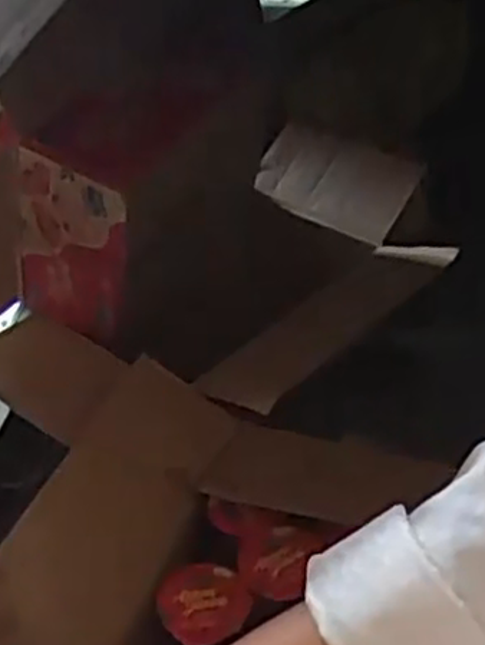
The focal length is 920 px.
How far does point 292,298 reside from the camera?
1.031m

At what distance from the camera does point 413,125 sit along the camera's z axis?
1399mm

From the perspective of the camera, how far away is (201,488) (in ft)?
2.637

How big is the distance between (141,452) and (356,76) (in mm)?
674

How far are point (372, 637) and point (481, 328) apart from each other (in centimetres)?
79.3

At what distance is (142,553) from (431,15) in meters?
0.831

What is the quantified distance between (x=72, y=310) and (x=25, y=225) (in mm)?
101

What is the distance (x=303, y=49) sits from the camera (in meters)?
1.163

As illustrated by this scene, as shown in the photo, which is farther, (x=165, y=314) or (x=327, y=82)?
(x=327, y=82)

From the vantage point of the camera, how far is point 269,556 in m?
0.765

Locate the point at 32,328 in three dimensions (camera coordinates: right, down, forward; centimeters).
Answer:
(-22.9, 0.6, 101.3)

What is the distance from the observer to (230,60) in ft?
3.652

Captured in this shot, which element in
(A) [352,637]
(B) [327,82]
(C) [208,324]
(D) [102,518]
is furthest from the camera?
(B) [327,82]

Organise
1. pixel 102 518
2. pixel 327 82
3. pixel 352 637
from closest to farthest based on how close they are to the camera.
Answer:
pixel 352 637, pixel 102 518, pixel 327 82

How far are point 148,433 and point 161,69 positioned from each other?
0.464m

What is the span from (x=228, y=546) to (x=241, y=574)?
0.026 metres

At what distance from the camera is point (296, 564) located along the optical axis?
29.93 inches

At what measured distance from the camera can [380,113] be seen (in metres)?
1.346

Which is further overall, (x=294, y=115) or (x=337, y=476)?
(x=294, y=115)

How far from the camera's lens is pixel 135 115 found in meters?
1.151

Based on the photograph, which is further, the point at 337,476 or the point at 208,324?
the point at 208,324

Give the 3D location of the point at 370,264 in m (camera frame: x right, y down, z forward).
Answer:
(0.152, -0.069, 1.084)

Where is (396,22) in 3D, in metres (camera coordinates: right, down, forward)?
(0.203, -0.397, 1.198)
